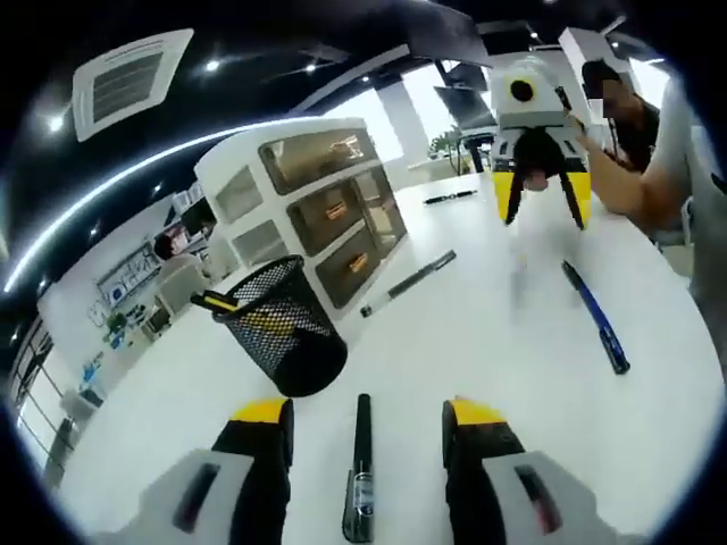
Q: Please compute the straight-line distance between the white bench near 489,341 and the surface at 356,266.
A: around 175 millimeters
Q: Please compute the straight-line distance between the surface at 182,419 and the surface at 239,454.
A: around 278 millimeters
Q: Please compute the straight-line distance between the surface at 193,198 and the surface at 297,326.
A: around 5070 millimeters
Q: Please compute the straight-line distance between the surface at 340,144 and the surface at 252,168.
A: around 132 millimeters
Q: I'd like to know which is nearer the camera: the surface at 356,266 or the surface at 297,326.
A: the surface at 297,326
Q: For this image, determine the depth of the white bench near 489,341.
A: around 165 millimeters
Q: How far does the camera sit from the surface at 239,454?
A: around 55 millimeters
